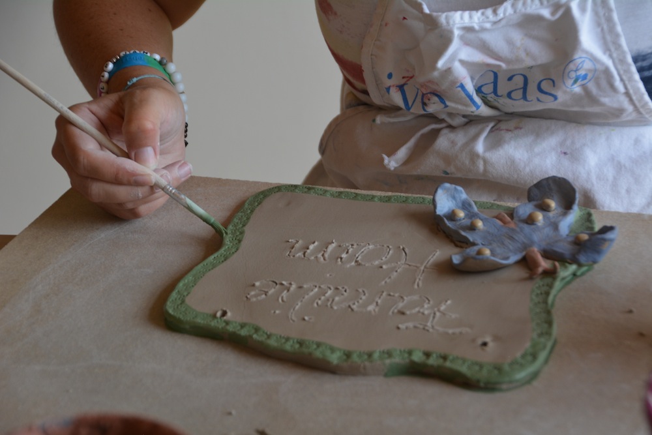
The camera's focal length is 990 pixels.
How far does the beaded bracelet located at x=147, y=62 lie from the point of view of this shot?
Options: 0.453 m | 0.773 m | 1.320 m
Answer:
0.773 m
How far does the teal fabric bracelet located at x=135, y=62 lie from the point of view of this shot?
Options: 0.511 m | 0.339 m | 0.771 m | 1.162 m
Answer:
0.771 m
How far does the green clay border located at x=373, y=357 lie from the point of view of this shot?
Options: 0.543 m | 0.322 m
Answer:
0.543 m
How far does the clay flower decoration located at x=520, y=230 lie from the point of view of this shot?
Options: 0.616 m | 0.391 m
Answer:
0.616 m
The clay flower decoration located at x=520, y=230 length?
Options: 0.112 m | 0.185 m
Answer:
0.112 m
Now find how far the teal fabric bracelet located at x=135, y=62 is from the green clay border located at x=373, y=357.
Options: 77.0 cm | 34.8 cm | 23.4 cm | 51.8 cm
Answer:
34.8 cm
